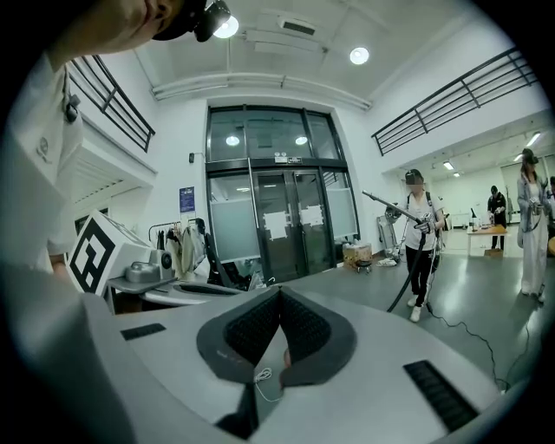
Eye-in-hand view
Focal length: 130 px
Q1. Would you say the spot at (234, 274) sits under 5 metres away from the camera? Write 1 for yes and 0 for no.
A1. 1

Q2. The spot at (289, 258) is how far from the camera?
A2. 2.7 metres

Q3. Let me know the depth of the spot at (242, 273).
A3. 2.7 metres

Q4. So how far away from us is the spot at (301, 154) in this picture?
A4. 3.0 metres

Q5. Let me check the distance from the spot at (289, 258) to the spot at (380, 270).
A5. 1.9 metres

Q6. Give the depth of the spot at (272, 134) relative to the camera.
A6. 2.9 metres

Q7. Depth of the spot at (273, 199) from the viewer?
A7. 2.7 metres

